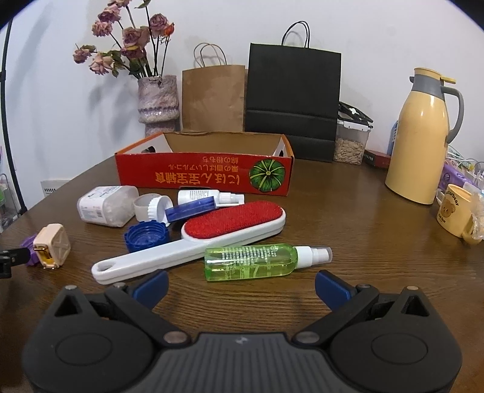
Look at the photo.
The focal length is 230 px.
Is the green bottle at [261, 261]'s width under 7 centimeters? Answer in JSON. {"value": true}
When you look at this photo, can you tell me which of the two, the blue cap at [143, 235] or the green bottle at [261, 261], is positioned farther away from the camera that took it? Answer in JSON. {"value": "blue cap"}
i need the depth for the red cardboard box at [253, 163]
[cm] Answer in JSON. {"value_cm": 35.2}
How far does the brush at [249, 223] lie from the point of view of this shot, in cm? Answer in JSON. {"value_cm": 25.2}
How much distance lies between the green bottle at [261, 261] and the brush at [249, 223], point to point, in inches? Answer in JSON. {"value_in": 2.4}
